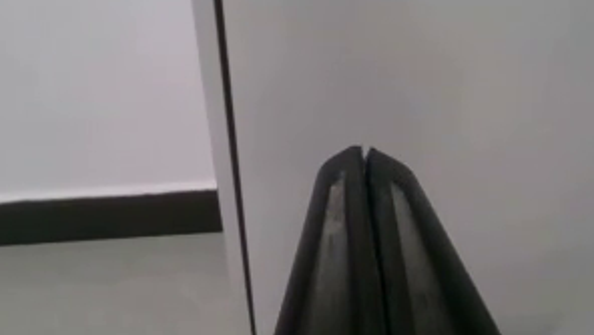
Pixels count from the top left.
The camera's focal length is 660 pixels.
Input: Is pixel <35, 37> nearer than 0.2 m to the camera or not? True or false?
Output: False.
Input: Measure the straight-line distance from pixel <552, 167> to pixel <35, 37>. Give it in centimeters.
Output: Approximately 41.7 cm.
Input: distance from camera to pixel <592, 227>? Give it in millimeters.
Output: That's 381 mm.
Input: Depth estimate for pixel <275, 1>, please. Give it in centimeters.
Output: Roughly 25.5 cm.
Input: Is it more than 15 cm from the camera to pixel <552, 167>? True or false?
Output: True.
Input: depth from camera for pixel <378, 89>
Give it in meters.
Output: Approximately 0.292 m.
